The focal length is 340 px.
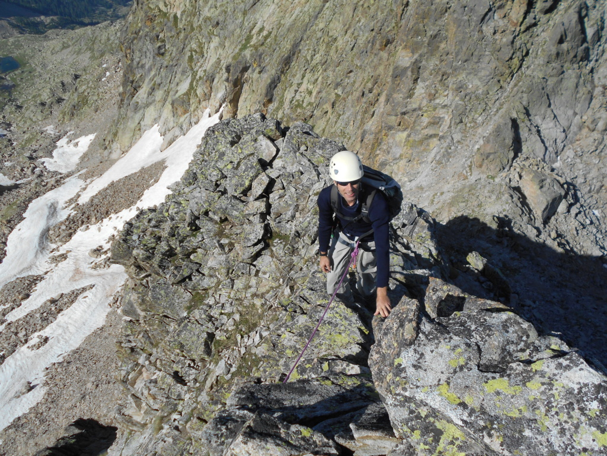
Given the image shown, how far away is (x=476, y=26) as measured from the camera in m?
21.9

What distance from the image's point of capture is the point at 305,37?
122ft

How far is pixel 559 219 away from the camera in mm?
18453

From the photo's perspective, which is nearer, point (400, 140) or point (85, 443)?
point (85, 443)

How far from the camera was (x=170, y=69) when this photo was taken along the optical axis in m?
59.5

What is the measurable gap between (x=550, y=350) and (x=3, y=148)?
104161 mm

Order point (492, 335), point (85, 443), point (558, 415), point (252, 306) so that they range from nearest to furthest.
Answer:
point (558, 415) < point (492, 335) < point (252, 306) < point (85, 443)

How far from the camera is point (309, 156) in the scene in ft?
43.8

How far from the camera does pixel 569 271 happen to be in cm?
1672

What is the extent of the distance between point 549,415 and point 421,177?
20.4 meters

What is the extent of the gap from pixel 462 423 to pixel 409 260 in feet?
22.9

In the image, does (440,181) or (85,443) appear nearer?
(85,443)

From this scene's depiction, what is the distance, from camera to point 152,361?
14344 millimetres

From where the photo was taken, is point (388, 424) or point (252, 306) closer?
point (388, 424)

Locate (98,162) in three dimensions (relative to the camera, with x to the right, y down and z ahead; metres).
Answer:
(-37.50, -11.88, 62.34)

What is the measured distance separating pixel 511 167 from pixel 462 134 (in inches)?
150

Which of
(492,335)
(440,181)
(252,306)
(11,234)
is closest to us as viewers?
(492,335)

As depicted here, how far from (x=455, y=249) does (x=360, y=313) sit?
9256 mm

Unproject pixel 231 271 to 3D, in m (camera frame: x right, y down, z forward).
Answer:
(-2.75, 1.67, 13.02)

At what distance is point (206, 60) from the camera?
53062mm

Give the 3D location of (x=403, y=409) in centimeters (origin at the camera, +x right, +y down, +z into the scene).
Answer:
(144, 261, 489)

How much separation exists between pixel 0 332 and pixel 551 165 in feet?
138

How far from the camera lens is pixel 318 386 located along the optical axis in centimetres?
657
